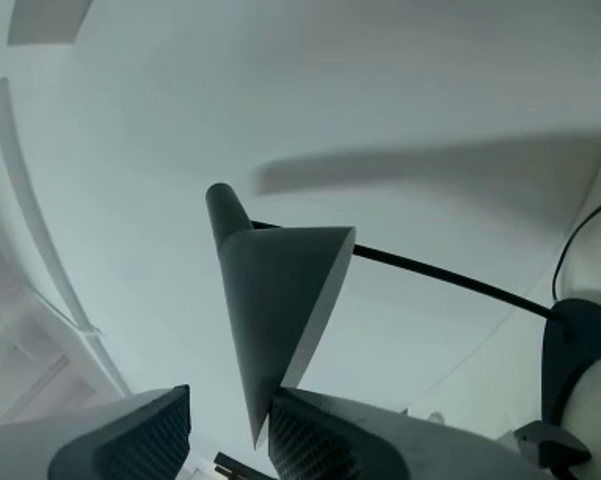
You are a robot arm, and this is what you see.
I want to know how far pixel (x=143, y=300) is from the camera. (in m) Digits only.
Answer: 0.551
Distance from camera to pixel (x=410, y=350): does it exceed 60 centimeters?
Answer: no
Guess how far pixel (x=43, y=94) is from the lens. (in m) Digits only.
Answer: 0.289
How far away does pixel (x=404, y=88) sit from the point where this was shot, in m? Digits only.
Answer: 0.237
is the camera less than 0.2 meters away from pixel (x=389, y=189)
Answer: no
